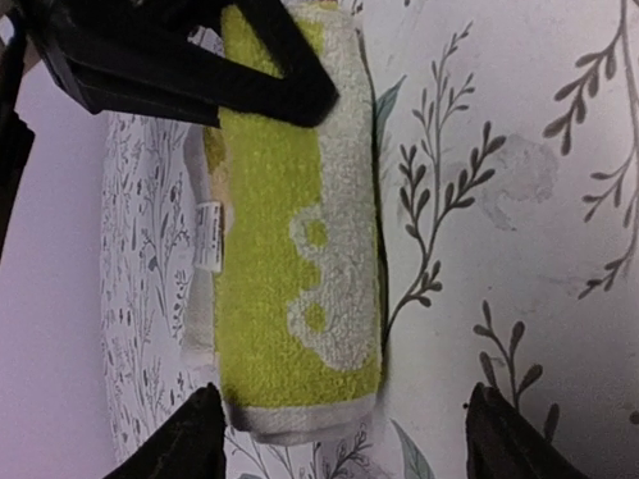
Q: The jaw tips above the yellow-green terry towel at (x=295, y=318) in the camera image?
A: no
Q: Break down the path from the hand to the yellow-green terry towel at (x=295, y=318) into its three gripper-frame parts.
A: left 1.3 centimeters, up 1.4 centimeters, forward 1.8 centimeters
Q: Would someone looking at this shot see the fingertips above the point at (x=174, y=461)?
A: yes
